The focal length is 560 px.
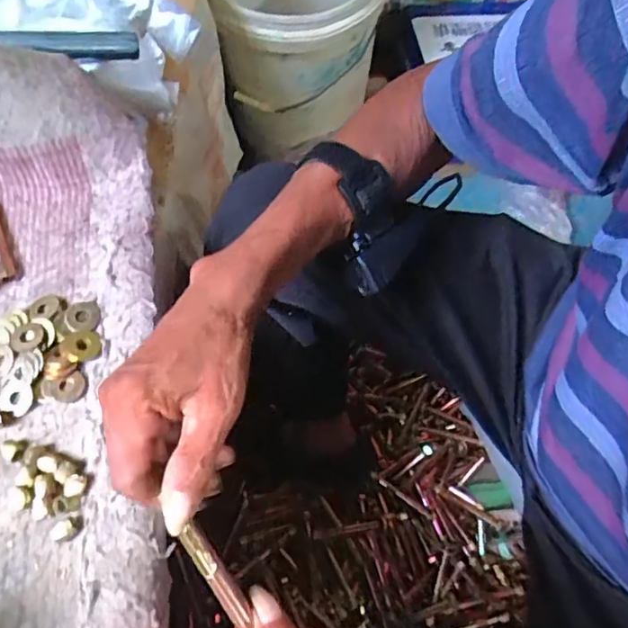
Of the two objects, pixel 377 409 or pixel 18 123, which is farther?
pixel 377 409

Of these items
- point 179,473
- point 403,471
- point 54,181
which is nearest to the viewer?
point 179,473

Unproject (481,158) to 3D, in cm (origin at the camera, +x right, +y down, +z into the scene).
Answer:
(12.0, -11.1, 40.3)

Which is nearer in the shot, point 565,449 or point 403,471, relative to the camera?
point 565,449

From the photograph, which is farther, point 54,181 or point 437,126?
point 54,181

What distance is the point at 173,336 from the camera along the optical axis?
0.308 metres

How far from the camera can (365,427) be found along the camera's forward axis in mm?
918

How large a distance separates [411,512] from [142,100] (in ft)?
2.166

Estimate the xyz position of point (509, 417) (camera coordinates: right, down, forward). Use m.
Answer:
(0.172, 0.091, 0.498)

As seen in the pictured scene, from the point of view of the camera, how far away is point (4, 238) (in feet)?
1.473

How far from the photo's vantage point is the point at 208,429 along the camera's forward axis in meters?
0.289

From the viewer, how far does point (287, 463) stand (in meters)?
0.819

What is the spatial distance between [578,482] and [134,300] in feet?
1.123

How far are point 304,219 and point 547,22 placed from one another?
0.579 ft

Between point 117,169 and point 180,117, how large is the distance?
152mm

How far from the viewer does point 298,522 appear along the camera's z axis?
0.763 meters

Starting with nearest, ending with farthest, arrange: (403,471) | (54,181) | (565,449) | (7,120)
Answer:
(565,449)
(7,120)
(54,181)
(403,471)

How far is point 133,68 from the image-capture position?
0.546 m

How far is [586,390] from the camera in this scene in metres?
0.356

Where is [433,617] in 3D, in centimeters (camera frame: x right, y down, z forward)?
(16.1, 41.2, 76.4)

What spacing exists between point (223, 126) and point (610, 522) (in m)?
0.798

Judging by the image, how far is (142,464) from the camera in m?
0.291

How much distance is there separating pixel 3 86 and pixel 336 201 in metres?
0.279
